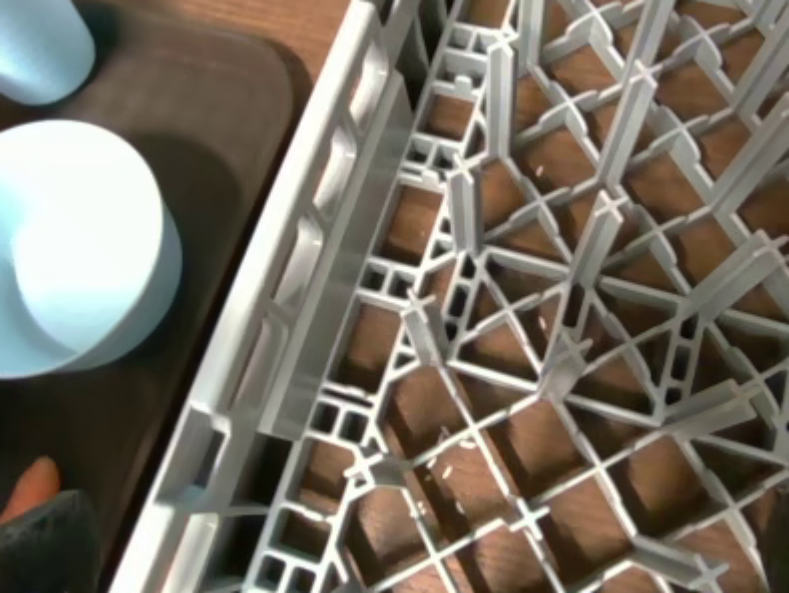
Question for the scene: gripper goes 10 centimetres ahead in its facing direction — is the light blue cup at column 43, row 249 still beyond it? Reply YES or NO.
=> YES.
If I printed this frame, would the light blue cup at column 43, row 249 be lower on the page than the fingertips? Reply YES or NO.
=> NO.
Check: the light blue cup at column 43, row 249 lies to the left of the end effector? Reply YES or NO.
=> YES.
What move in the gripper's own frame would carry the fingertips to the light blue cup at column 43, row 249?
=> 20.0 centimetres left / 3.8 centimetres down / 23.6 centimetres forward.
